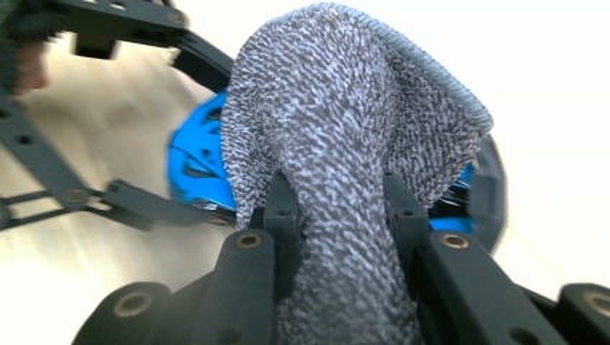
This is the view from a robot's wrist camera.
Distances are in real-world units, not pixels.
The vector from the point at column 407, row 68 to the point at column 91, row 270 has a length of 16.0 centimetres.
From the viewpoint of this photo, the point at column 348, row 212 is 7.0 centimetres away.
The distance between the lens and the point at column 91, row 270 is 14.5 centimetres.
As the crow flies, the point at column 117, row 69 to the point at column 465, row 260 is 21.2 centimetres.
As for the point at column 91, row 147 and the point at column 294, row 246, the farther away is the point at column 91, row 147.
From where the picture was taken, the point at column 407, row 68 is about 8.9 centimetres away.
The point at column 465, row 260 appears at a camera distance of 6.2 centimetres.
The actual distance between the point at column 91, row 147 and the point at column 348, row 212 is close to 16.3 centimetres.
